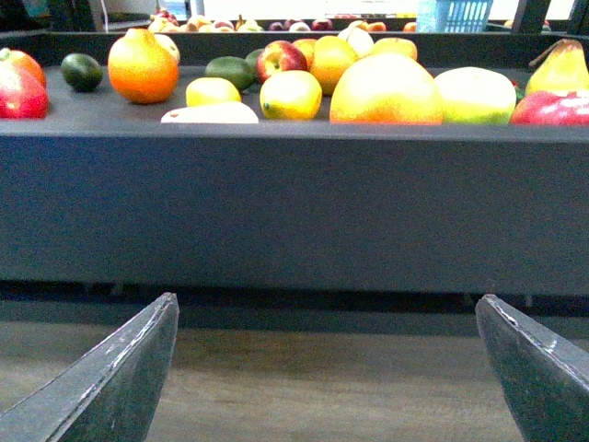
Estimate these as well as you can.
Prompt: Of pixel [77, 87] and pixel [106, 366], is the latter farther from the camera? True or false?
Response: False

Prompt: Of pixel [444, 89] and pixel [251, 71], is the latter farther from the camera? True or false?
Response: True

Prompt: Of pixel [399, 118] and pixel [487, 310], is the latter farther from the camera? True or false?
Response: False

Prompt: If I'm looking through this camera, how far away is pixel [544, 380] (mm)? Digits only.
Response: 76

